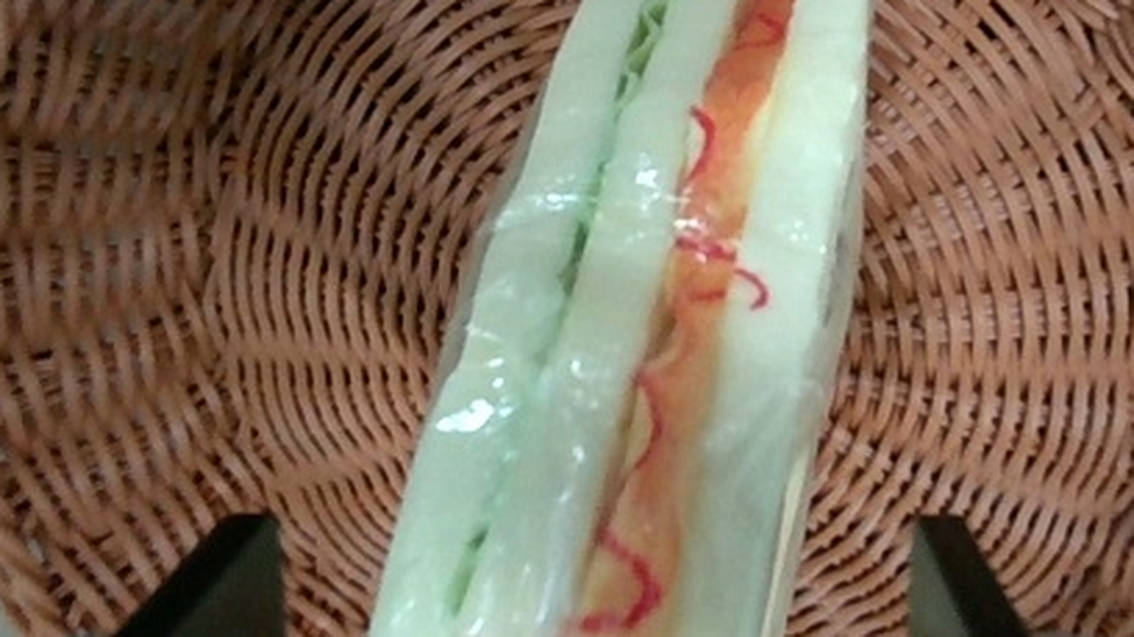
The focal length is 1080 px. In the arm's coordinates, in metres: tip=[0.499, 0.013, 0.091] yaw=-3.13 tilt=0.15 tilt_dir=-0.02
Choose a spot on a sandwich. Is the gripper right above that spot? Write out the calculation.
Sandwich: at (654, 379)
Going straight down, the gripper lands at: (633, 543)
Error right in the image ~ 0.007 m
Error up in the image ~ 0.032 m
Image right, in the arm's axes = (cos(yaw), sin(yaw)) = (cos(-3.13), sin(-3.13)) = (-1.000, -0.012)
Image up, in the arm's axes = (-sin(yaw), cos(yaw)) = (0.012, -1.000)
Move = error right * image right + error up * image up = 0.007 * (-1.000, -0.012) + 0.032 * (0.012, -1.000) = (-0.007, -0.032) m
Target = tip + move = (0.499, 0.013) + (-0.007, -0.032) = (0.492, -0.019) m
Length of the move = sqrt((-0.007)**2 + (-0.032)**2) = 0.033 m
Lined up (within 0.02 m)? 0.033 >= 0.02, so no
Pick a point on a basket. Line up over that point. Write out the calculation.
Basket: at (179, 154)
Going straight down, the gripper lands at: (633, 543)
Error right in the image ~ -0.119 m
Error up in the image ~ 0.050 m
Image right, in the arm's axes = (cos(yaw), sin(yaw)) = (cos(-3.13), sin(-3.13)) = (-1.000, -0.012)
Image up, in the arm's axes = (-sin(yaw), cos(yaw)) = (0.012, -1.000)
Move = error right * image right + error up * image up = -0.119 * (-1.000, -0.012) + 0.050 * (0.012, -1.000) = (0.120, -0.049) m
Target = tip + move = (0.499, 0.013) + (0.120, -0.049) = (0.619, -0.036) m
Length of the move = sqrt(0.120**2 + (-0.049)**2) = 0.130 m
Lined up to begin with (within 0.02 m)? 0.130 >= 0.02, so no
